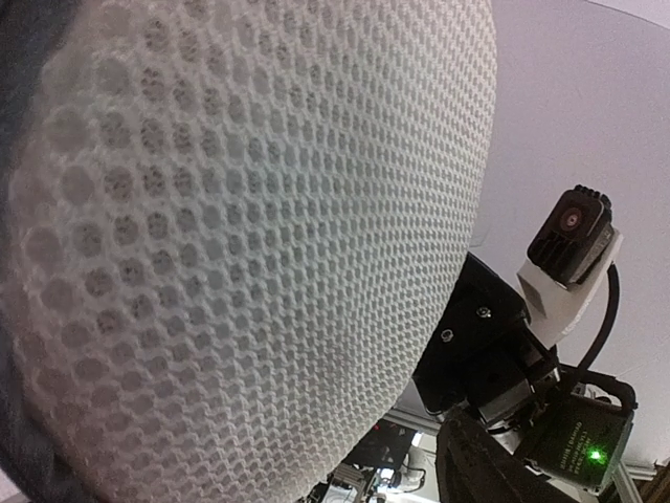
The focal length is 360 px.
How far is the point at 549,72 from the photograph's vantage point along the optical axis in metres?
0.59

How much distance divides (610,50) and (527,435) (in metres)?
0.81

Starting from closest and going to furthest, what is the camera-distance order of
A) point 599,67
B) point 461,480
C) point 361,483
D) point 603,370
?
point 461,480 < point 599,67 < point 603,370 < point 361,483

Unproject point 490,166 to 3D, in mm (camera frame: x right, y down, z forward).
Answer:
(335, -164, 668)

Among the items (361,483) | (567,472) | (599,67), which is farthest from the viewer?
(361,483)

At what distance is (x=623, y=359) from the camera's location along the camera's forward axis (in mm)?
582

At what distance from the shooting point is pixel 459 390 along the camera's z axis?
14.8 centimetres

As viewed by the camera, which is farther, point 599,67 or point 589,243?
point 599,67

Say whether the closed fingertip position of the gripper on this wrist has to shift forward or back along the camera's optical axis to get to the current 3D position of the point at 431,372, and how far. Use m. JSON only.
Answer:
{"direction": "forward", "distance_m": 0.066}

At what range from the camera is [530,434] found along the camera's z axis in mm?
179

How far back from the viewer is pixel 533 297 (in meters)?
0.17

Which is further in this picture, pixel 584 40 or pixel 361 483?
pixel 361 483

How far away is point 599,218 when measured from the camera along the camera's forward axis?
0.489 ft

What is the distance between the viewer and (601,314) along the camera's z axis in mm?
610

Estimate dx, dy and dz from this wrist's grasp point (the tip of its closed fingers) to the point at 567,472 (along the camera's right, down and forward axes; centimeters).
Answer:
(14.4, 8.1, 5.5)

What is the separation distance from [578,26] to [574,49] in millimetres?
64

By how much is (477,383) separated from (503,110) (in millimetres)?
668

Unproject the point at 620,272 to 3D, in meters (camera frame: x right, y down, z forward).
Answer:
(0.621, 0.057, 0.578)

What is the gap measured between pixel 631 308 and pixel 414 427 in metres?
0.57

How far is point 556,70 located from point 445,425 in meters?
0.79

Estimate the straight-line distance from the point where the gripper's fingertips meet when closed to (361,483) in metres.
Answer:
3.07

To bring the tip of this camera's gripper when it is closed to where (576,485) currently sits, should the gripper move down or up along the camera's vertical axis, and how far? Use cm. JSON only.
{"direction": "down", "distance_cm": 9.0}

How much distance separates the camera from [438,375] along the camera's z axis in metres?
0.16

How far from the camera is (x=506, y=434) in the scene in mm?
191

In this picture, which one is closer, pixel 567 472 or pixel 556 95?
pixel 567 472

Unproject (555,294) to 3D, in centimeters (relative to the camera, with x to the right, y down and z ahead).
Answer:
(12.3, 2.6, 16.5)

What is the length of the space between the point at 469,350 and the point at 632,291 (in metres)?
0.72
